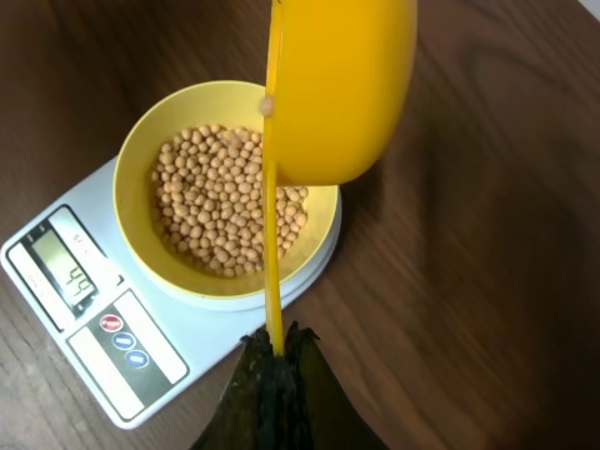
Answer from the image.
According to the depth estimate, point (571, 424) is 30 centimeters from the camera.
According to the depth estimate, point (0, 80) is 29 centimeters from the camera.
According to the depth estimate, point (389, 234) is 31 centimeters from the camera.
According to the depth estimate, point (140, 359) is 25 centimeters from the camera.
